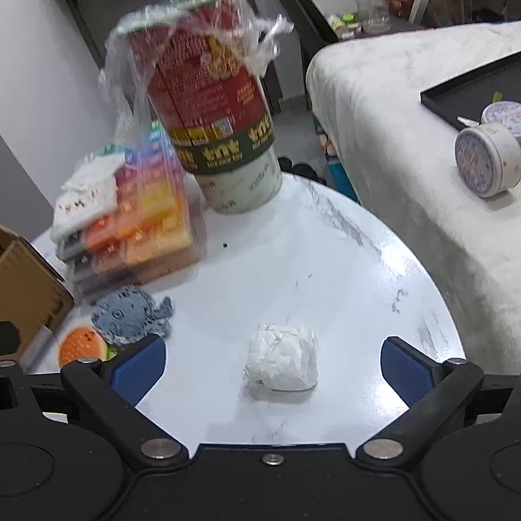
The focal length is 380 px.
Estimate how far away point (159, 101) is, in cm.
28.3
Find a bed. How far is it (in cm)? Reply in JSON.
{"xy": [516, 243], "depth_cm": 55.0}
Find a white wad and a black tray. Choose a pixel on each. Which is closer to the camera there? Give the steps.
White wad: pixel (282, 362), depth ≈ 23.1 cm
Black tray: pixel (518, 95), depth ≈ 77.8 cm
Depths: 23.1 < 77.8
Answer: white wad
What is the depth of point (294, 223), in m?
0.349
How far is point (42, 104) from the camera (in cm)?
103.4
